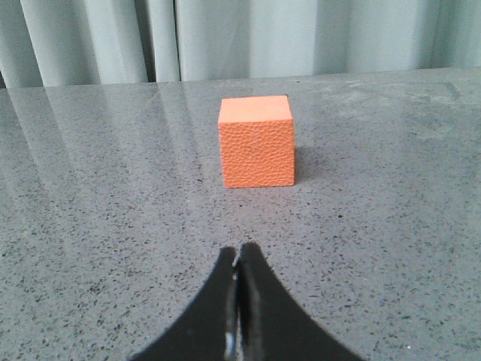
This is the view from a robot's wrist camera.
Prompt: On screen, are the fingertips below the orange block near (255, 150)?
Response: Yes.

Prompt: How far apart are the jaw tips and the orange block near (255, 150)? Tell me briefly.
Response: 186 mm.

